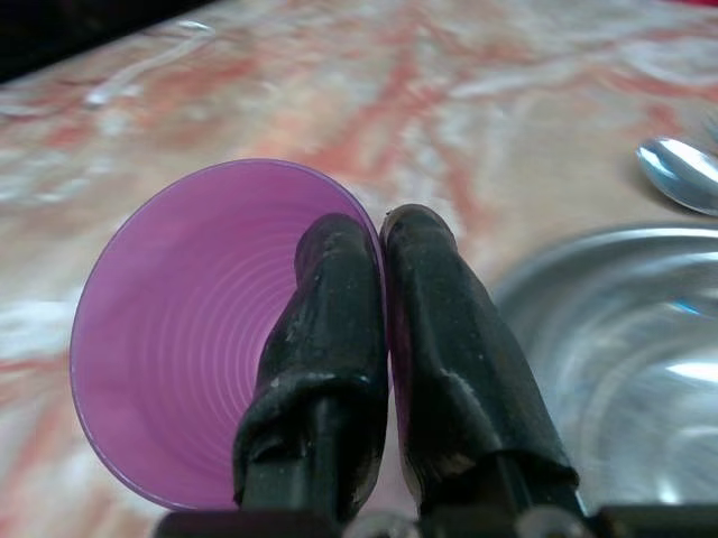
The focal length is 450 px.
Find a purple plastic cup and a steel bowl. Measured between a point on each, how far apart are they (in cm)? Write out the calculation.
Purple plastic cup: pixel (181, 337), depth: about 12.3 cm
Steel bowl: pixel (628, 337), depth: about 17.7 cm
Gap across the image: about 15.5 cm
Depth gap = 17.7 - 12.3 = 5.4 cm
Total distance = sqrt(gap across the image^2 + depth gap^2) = sqrt(15.5^2 + 5.4^2) = 16.4 cm
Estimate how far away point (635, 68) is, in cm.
34.8
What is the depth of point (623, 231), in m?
0.199
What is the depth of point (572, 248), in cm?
19.7
